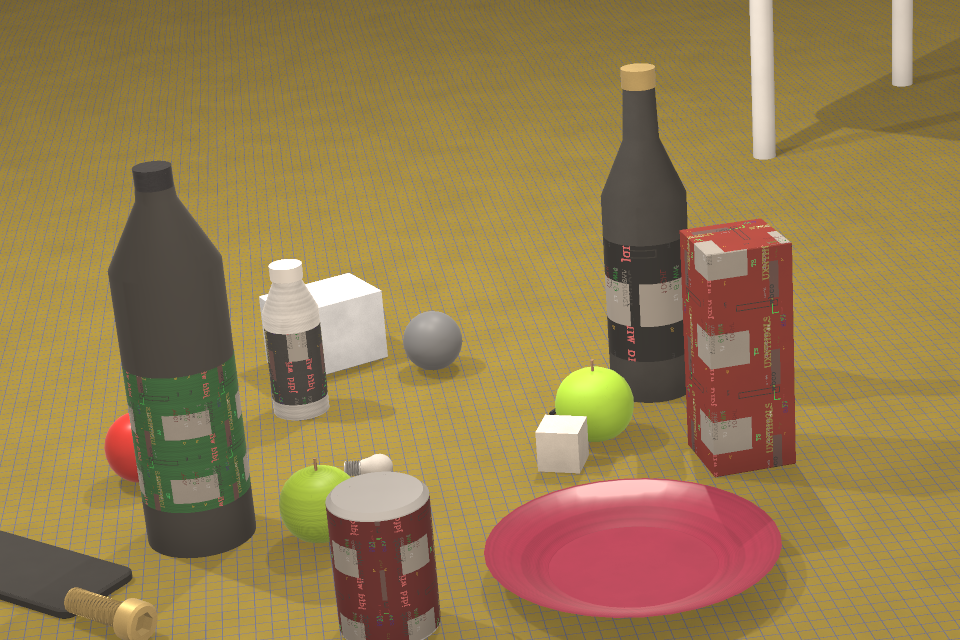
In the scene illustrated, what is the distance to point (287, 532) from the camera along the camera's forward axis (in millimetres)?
1593

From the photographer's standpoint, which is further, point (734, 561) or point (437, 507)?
point (437, 507)

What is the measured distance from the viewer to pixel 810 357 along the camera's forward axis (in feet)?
6.078

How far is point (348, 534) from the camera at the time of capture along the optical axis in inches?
54.14

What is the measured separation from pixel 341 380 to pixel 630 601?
20.82 inches

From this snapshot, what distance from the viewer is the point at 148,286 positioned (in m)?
1.481

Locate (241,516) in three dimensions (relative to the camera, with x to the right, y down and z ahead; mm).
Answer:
(-191, 157, 1573)

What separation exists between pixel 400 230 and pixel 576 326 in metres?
0.395

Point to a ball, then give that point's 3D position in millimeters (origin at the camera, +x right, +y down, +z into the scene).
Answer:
[432,340], at (-45, 19, 1858)

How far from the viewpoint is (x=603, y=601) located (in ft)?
4.730

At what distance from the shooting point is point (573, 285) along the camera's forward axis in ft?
6.834

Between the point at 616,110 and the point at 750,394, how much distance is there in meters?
1.170

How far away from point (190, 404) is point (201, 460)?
0.158 ft

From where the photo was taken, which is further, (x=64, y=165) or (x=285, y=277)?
(x=64, y=165)

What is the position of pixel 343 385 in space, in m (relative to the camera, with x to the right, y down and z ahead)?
(-0.130, 0.062, 1.873)

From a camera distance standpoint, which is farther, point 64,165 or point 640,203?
point 64,165

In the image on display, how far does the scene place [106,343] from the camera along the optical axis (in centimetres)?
202.4

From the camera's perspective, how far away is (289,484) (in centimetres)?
155.5
